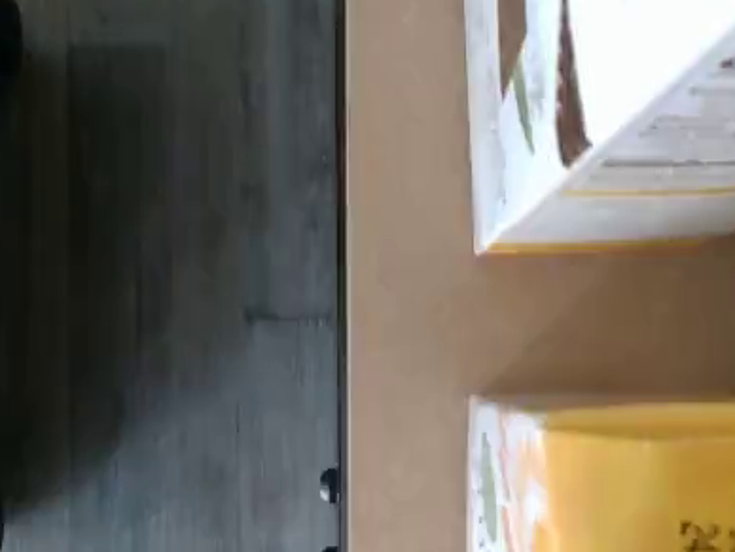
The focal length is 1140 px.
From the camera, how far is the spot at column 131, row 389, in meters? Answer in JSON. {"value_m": 0.981}
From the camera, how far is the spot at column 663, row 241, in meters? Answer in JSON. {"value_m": 0.249}
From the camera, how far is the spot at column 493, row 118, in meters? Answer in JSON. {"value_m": 0.214}
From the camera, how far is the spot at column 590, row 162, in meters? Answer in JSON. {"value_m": 0.148}
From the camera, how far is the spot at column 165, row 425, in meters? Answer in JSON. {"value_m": 0.978}
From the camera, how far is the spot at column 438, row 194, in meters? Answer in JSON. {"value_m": 0.268}
